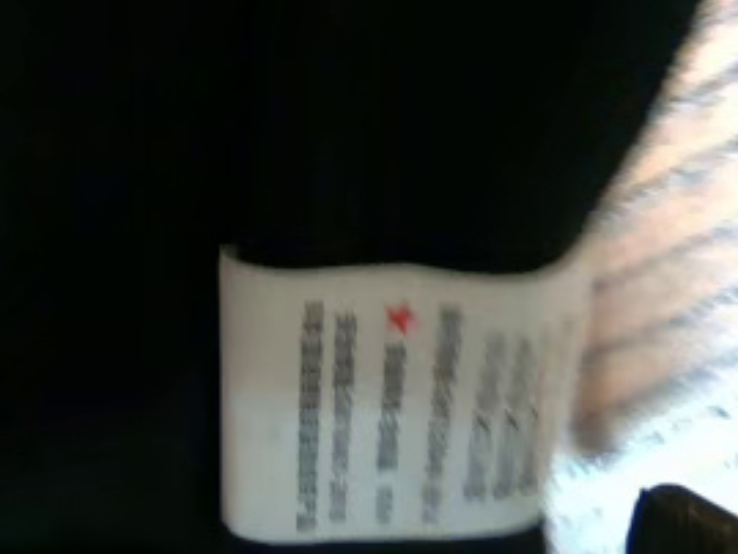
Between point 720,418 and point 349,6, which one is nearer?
point 349,6

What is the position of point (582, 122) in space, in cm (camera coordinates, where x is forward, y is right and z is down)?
(9.0, 2.0, -1.5)

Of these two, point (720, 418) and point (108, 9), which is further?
point (720, 418)

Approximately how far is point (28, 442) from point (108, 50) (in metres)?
0.049

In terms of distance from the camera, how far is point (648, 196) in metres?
0.100

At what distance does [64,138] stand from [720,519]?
76mm

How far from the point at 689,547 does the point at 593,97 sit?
44 mm

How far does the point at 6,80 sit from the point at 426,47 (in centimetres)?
4.7

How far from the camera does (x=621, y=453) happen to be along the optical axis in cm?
11.4

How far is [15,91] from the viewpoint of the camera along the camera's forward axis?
0.308 ft

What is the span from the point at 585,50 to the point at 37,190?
6.1 cm

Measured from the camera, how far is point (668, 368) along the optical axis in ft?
0.357

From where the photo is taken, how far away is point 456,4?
82 millimetres

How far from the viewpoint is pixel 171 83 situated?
9.5cm

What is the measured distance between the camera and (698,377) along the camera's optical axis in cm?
10.9

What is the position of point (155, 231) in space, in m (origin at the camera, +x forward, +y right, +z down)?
(0.101, -0.025, -0.005)

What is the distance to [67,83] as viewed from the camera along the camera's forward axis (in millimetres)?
94

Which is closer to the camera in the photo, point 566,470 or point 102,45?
point 102,45

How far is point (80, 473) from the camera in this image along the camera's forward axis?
107 mm

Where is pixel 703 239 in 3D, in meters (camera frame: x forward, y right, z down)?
(0.102, 0.035, -0.004)

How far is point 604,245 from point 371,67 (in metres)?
0.036
